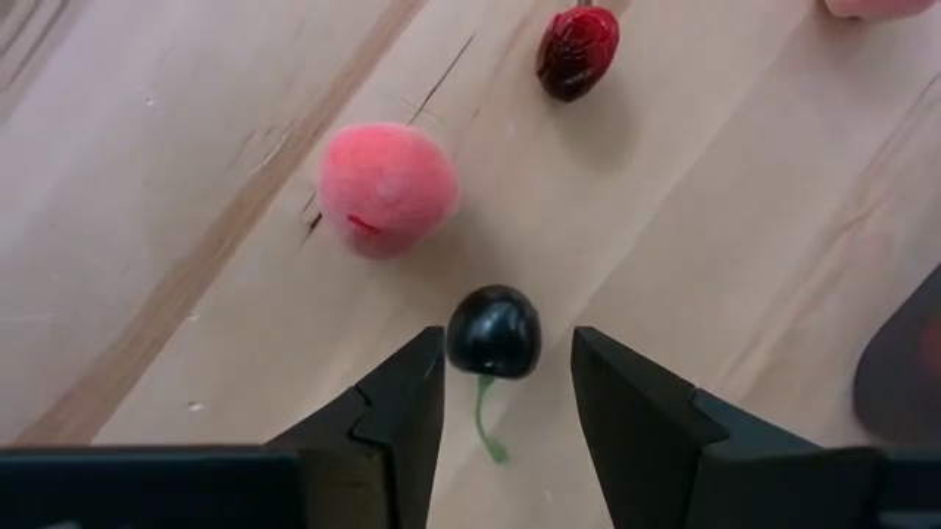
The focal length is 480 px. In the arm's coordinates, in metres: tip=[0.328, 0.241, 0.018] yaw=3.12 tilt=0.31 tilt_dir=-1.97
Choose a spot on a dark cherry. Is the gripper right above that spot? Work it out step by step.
Dark cherry: pixel (494, 331)
Spot straight below the gripper: (508, 341)
Offset right in the image: about -0.004 m
Offset up in the image: about 0.003 m
Image right, in the arm's axes = (cos(yaw), sin(yaw)) = (cos(3.12), sin(3.12)) = (-1.000, 0.022)
Image up, in the arm's axes = (-sin(yaw), cos(yaw)) = (-0.022, -1.000)
Move = offset right * image right + offset up * image up = -0.004 * (-1.000, 0.022) + 0.003 * (-0.022, -1.000) = (0.004, -0.003) m
New position = tip + move = (0.328, 0.241) + (0.004, -0.003) = (0.332, 0.238) m
Distance to move = sqrt(0.004^2 + (-0.003)^2) = 0.005 m
Lined up (within 0.02 m)? 0.005 < 0.02, so yes
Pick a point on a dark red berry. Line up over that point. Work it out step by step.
Dark red berry: pixel (578, 50)
Spot straight below the gripper: (508, 341)
Offset right in the image: about 0.016 m
Offset up in the image: about 0.072 m
Image right, in the arm's axes = (cos(yaw), sin(yaw)) = (cos(3.12), sin(3.12)) = (-1.000, 0.022)
Image up, in the arm's axes = (-sin(yaw), cos(yaw)) = (-0.022, -1.000)
Move = offset right * image right + offset up * image up = 0.016 * (-1.000, 0.022) + 0.072 * (-0.022, -1.000) = (-0.018, -0.072) m
New position = tip + move = (0.328, 0.241) + (-0.018, -0.072) = (0.310, 0.169) m
Distance to move = sqrt((-0.018)^2 + (-0.072)^2) = 0.074 m
Lined up before the move (within 0.02 m)? 0.074 >= 0.02, so no
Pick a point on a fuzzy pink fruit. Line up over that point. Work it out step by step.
Fuzzy pink fruit: pixel (385, 187)
Spot straight below the gripper: (508, 341)
Offset right in the image: about -0.030 m
Offset up in the image: about 0.037 m
Image right, in the arm's axes = (cos(yaw), sin(yaw)) = (cos(3.12), sin(3.12)) = (-1.000, 0.022)
Image up, in the arm's axes = (-sin(yaw), cos(yaw)) = (-0.022, -1.000)
Move = offset right * image right + offset up * image up = -0.030 * (-1.000, 0.022) + 0.037 * (-0.022, -1.000) = (0.029, -0.038) m
New position = tip + move = (0.328, 0.241) + (0.029, -0.038) = (0.357, 0.203) m
Distance to move = sqrt(0.029^2 + (-0.038)^2) = 0.048 m
Lined up before the move (within 0.02 m)? 0.048 >= 0.02, so no
